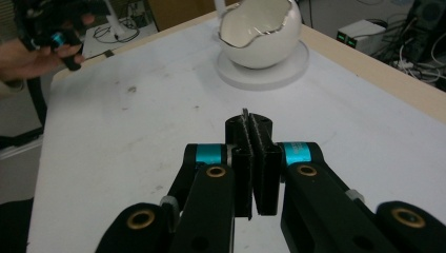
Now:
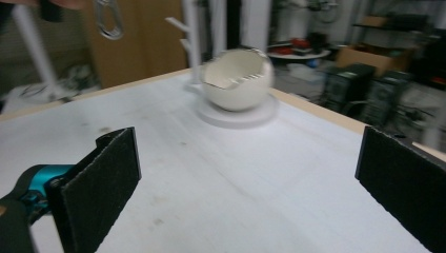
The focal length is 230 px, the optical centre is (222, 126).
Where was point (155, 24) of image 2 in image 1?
out of view
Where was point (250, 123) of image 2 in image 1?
[269, 85]
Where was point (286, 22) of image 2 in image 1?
out of view
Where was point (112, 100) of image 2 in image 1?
[143, 54]
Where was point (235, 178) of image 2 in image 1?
hidden
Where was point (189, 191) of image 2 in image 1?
hidden
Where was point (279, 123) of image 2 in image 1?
[304, 84]
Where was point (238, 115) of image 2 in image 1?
[258, 74]
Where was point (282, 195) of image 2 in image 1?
hidden
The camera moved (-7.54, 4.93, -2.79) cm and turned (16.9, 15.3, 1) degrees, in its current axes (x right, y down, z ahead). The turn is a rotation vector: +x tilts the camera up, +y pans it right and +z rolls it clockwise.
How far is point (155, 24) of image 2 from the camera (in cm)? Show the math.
Match in image 1: out of view, so can't triangulate
Estimated depth ≈ 180.8 cm
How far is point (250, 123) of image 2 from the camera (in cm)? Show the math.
Match in image 1: (269, 85)
Lens distortion: small
With the camera's turn undone = (269, 85) rotated by (-16.9, -15.3, -1) degrees = (206, 154)
Parallax in x = 206 − 250 = -44 px
Pixels from centre = 206 − 222 = -16 px
Depth = (focal length × move right − pixels from centre × move ahead) / parallax = (230 × (-7.54) − (-16) × (-2.79)) / (-44) = (-1734.2 − 44.64) / (-44) = -1778.84 / (-44) = 40.4 cm
